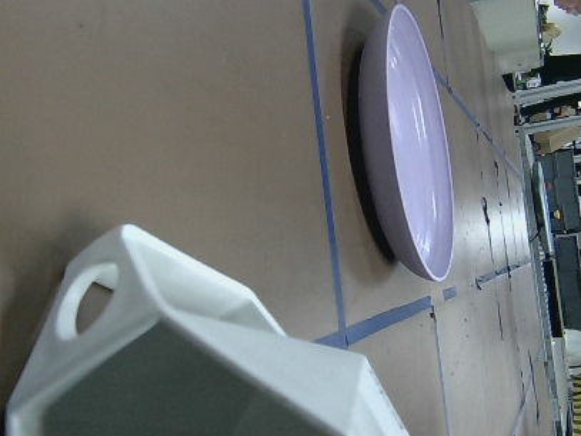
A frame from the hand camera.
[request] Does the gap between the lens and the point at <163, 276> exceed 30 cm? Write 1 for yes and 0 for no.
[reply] 0
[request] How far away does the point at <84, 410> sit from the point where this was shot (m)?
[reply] 0.133 m
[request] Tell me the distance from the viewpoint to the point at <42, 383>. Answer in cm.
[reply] 13.6 cm
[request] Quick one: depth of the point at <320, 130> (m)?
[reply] 0.362 m
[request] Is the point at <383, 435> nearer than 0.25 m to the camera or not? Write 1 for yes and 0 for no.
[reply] 1
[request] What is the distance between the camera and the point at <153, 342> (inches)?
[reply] 5.0 in
